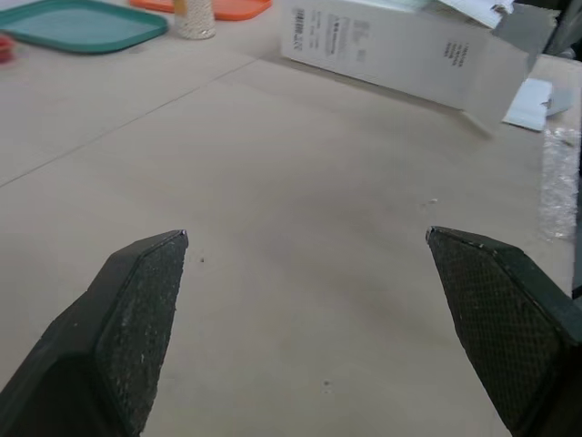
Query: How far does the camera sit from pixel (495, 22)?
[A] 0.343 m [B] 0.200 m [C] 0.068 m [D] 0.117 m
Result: A
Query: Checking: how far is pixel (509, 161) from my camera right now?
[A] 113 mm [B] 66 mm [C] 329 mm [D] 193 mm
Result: C
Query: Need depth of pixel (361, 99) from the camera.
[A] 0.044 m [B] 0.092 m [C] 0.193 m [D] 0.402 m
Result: D
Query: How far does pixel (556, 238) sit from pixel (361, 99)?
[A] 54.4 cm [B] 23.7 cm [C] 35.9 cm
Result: B
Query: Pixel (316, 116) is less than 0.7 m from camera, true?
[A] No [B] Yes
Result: B
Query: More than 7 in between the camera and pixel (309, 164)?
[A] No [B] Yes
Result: B
